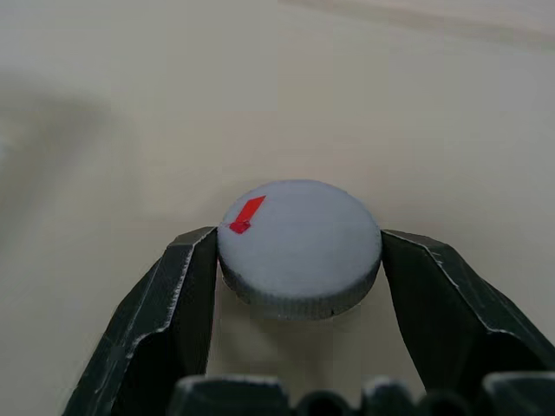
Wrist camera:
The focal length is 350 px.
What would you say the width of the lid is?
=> ~0.043 m
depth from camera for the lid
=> ~0.090 m
